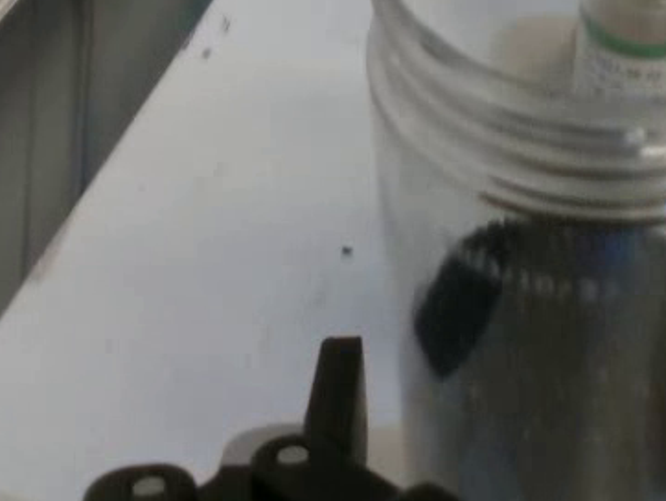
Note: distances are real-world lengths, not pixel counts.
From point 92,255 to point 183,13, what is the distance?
20.57 inches

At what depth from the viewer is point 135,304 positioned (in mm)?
337

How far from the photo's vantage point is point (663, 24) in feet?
0.950

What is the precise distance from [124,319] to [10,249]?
0.414 meters

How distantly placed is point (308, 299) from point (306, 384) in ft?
0.094

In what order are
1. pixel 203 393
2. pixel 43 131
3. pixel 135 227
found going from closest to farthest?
pixel 203 393, pixel 135 227, pixel 43 131

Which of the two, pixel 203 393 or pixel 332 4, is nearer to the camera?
pixel 203 393

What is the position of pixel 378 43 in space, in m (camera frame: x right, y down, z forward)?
(0.015, -0.072, 0.382)

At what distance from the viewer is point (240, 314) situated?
0.331 m

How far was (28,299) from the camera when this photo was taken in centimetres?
34.2

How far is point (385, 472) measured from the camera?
0.970ft

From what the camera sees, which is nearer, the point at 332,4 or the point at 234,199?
the point at 234,199

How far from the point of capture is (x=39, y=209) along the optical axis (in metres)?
0.736

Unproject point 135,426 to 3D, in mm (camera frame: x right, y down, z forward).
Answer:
(-54, 48, 313)

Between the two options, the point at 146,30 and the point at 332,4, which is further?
the point at 146,30

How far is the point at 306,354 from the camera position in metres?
0.320

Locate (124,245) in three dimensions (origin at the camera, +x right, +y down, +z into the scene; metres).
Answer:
(-0.065, -0.002, 0.351)

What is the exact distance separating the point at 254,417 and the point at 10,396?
0.230ft

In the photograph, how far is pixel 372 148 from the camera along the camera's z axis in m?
0.365

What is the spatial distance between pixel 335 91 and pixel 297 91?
0.014 metres

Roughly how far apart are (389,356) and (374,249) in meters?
0.039

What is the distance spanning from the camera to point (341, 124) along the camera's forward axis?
372mm

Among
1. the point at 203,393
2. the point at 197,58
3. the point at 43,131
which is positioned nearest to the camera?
the point at 203,393
